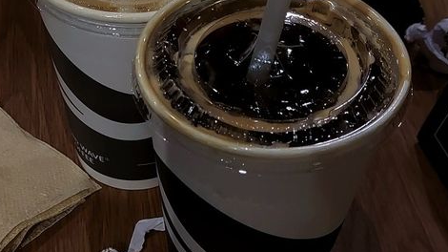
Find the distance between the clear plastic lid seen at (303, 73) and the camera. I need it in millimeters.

Its depth is about 284 millimeters.

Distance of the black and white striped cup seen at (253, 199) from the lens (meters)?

About 0.271 meters from the camera.

